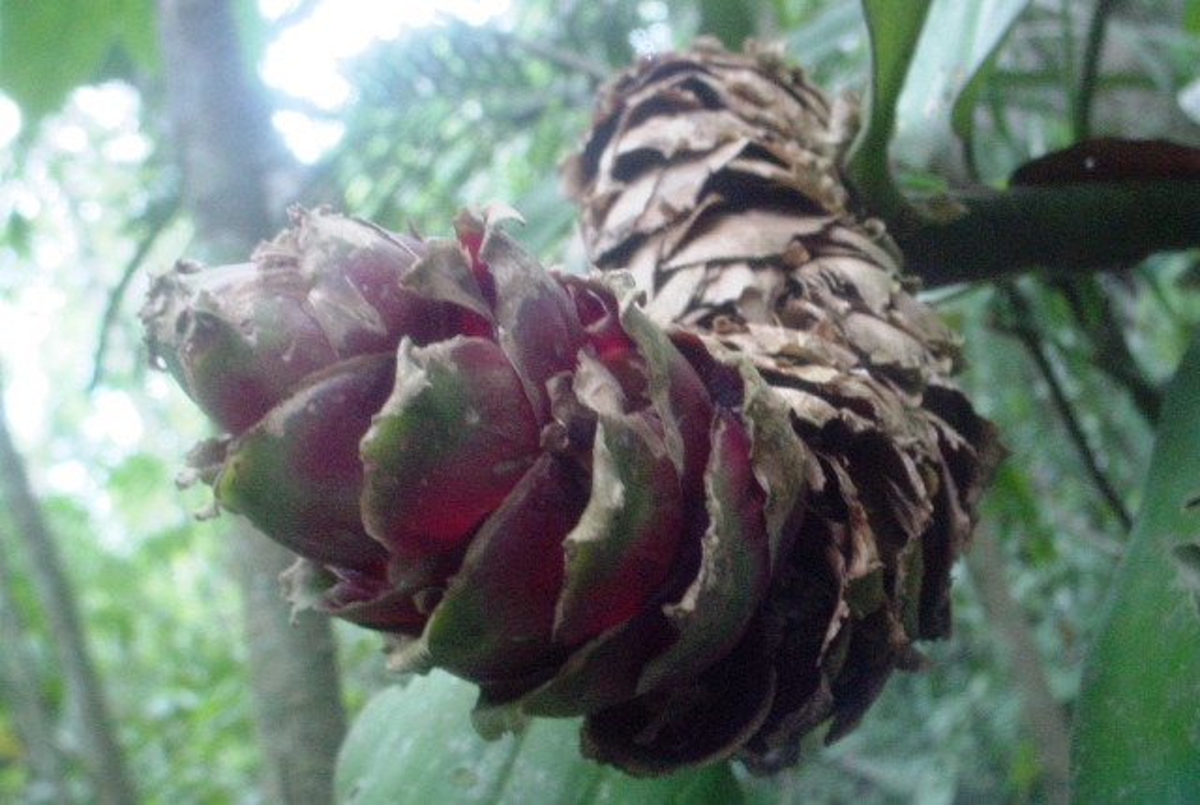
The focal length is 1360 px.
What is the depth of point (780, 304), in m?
0.443
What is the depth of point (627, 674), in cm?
35.9
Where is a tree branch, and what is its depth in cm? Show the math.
Pixel: (1062, 398)
Opposite edges: (1005, 284), (1127, 530)
Apparent size = √((1127 - 1005)² + (530 - 284)²) = 275 px
True size ≈ 14.0 cm
Distance = focal length × true size / apparent size = 1360 × 14.0 / 275 = 69.2 cm
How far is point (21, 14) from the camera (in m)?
0.911
